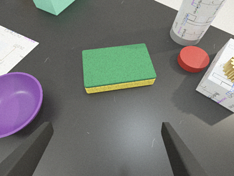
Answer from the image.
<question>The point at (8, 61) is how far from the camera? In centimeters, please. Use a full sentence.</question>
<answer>In this image, the depth of the point at (8, 61) is roughly 26.1cm.</answer>
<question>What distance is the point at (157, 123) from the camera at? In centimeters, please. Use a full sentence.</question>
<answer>Seen from the camera, the point at (157, 123) lies at a depth of 21.1cm.</answer>
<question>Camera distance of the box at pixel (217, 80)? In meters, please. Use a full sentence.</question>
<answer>In camera coordinates, the box at pixel (217, 80) has a depth of 0.204m.</answer>
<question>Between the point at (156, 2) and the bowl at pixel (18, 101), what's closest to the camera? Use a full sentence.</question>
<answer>Looking at the point at (156, 2) and the bowl at pixel (18, 101), what sits nearer the lens is the bowl at pixel (18, 101).</answer>
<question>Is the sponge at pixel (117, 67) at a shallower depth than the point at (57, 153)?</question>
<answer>no</answer>
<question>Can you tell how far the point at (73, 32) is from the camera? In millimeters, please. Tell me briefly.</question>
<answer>The camera is separated from the point at (73, 32) by 299mm.</answer>
